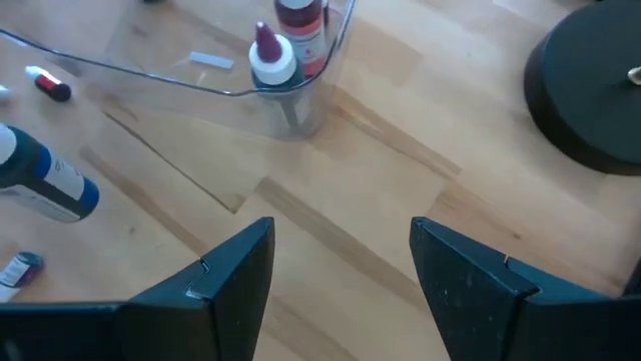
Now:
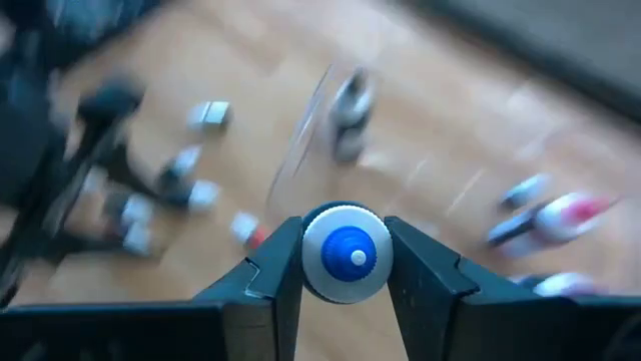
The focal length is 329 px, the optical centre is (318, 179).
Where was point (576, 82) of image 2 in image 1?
out of view
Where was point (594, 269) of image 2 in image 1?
[397, 79]
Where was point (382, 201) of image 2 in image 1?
[185, 37]
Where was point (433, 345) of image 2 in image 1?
on the gripper
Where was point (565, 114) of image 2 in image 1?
out of view
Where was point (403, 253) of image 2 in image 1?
on the gripper
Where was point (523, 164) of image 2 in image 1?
out of view
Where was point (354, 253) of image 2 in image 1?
moved
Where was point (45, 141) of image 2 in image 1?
moved
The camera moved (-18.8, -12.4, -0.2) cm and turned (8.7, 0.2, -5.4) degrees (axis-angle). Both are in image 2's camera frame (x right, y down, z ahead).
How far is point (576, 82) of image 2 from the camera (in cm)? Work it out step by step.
Same point in image 1: out of view, so can't triangulate
Depth by eye ≈ 38.4 cm
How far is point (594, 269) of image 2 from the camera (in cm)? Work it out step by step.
Same point in image 1: (397, 79)
Lens distortion: small
Corrected for the turn = (397, 79) rotated by (-8.7, -0.2, 5.4) degrees = (400, 139)
Parallax in x = 400 - 594 = -194 px
Pixels from centre = 400 - 318 = 82 px
Depth = (focal length × move right - pixels from centre × move ahead) / parallax = (329 × (-18.8) - 82 × (-0.2)) / (-194) = (-6185.2 - (-16.4)) / (-194) = -6168.8 / (-194) = 31.8 cm
